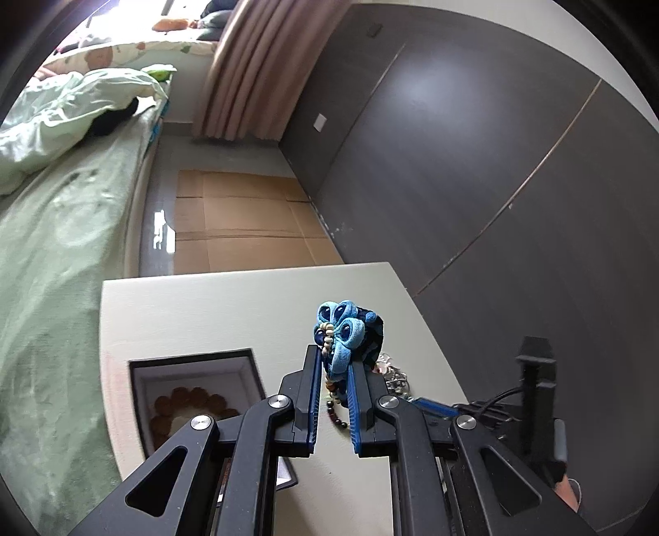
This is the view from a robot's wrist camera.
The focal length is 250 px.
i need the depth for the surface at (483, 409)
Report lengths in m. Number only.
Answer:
0.220
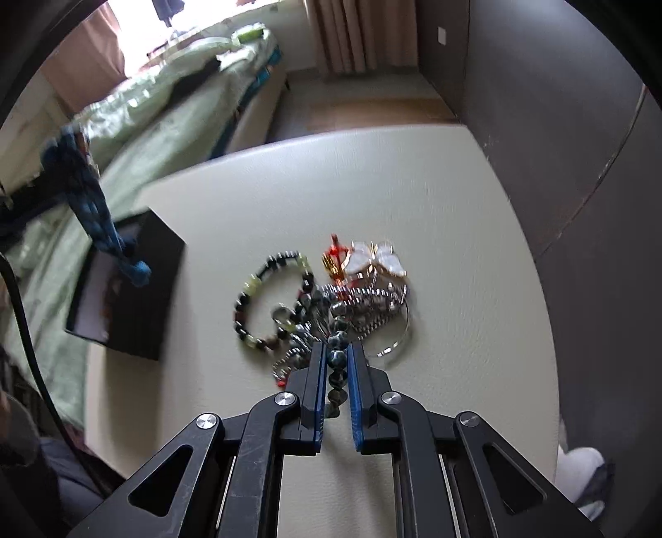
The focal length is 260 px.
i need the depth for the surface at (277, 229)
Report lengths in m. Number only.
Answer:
0.197
